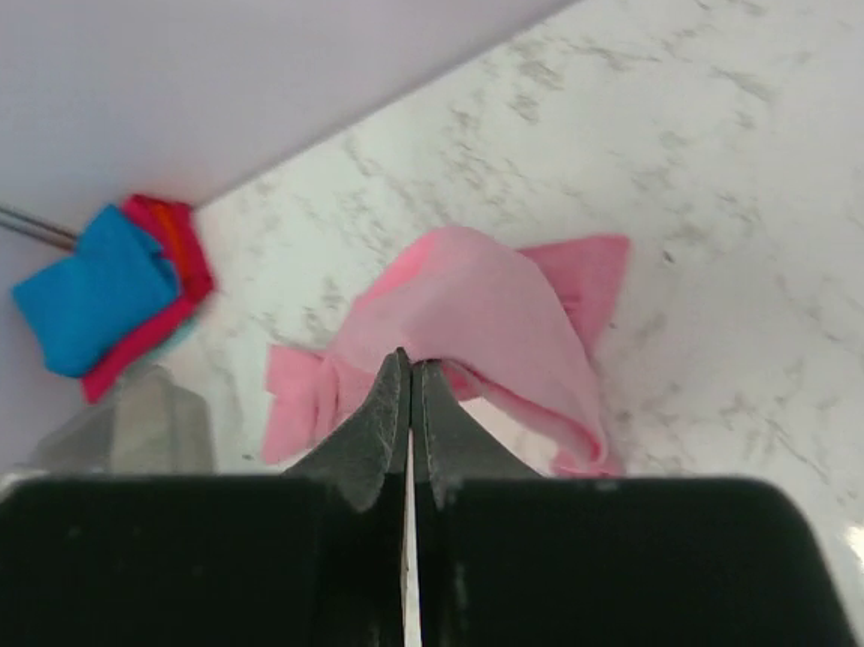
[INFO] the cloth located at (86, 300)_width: 21.6 centimeters
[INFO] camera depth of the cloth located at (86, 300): 82.4 centimeters
